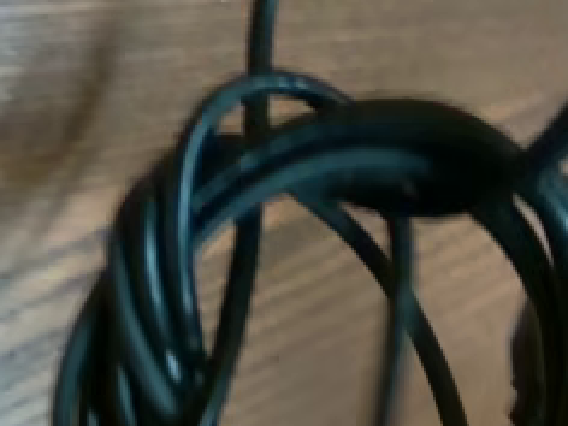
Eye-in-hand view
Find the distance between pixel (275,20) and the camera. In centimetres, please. I'd say 22.2 cm.
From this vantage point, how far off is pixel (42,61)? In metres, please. 0.183 m or so.
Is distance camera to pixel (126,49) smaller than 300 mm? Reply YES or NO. YES
